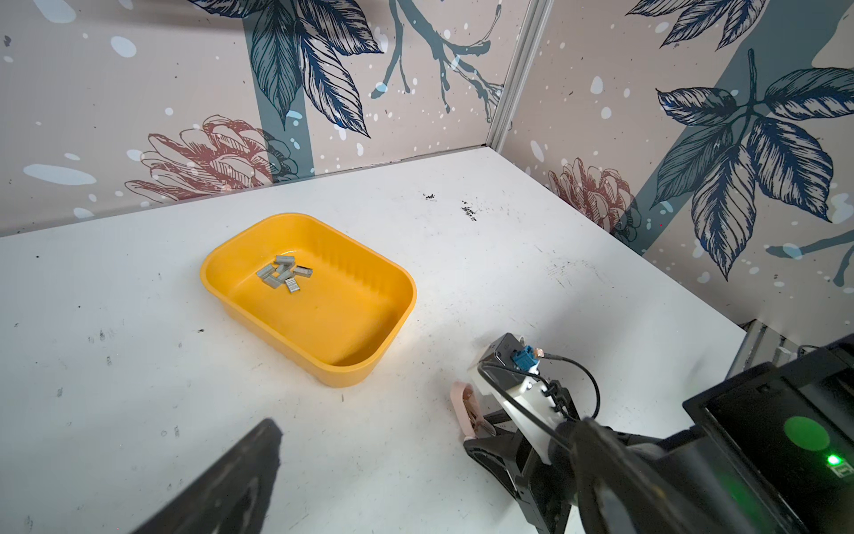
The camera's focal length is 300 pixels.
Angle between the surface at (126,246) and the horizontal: 0 deg
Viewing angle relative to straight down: 46 deg
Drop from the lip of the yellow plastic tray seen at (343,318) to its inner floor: 6.4 centimeters
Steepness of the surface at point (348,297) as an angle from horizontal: 0 deg
